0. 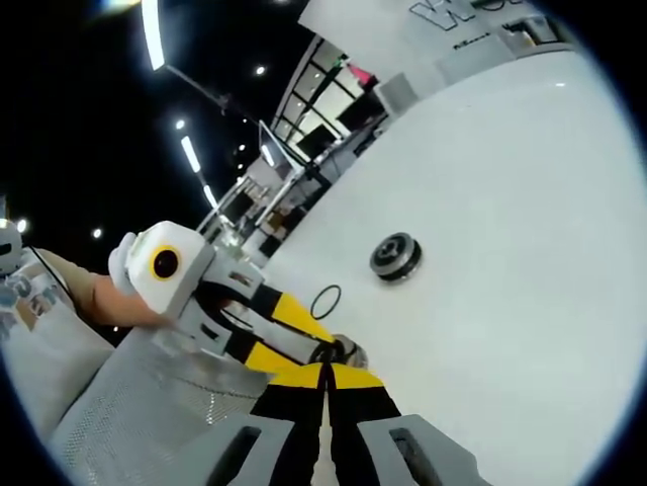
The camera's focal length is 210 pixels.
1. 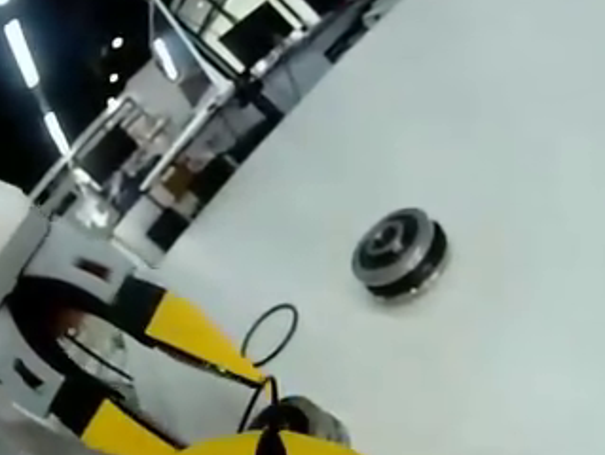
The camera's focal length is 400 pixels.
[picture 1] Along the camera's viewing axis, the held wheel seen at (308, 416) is 126 mm out.
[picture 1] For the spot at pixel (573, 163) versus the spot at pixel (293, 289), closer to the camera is the spot at pixel (573, 163).
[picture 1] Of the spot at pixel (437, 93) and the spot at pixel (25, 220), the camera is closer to the spot at pixel (25, 220).
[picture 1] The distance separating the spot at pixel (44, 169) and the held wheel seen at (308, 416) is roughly 5553 mm.
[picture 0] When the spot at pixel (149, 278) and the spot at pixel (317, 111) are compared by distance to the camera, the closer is the spot at pixel (149, 278).
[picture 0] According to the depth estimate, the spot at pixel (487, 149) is 172 mm from the camera.
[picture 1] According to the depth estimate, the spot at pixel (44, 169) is 4455 mm from the camera.
